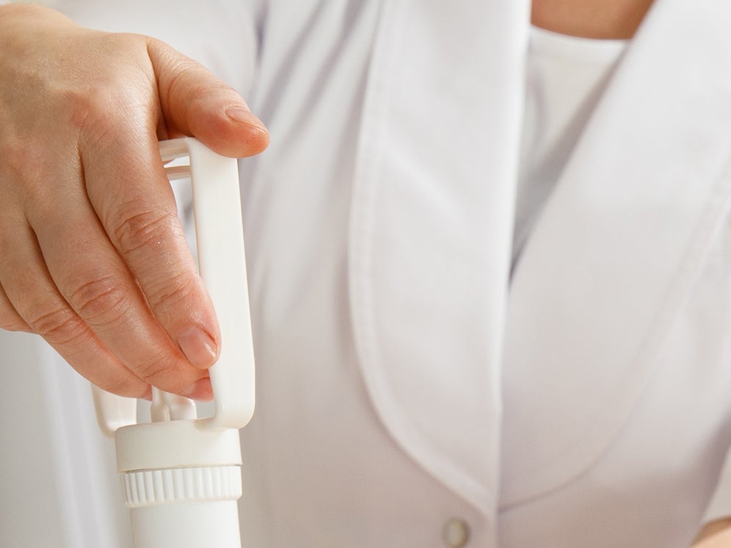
**Quick one: is the pump handle under 3 centimeters wide? Reply YES or NO.**
NO

**What is the distance between the camera and the pump handle?**
57.2 centimeters

**Depth estimate for the white pump barrel, please.**
56.0 centimeters

**From the image, estimate how long the pump handle really is.**
8.0 centimeters

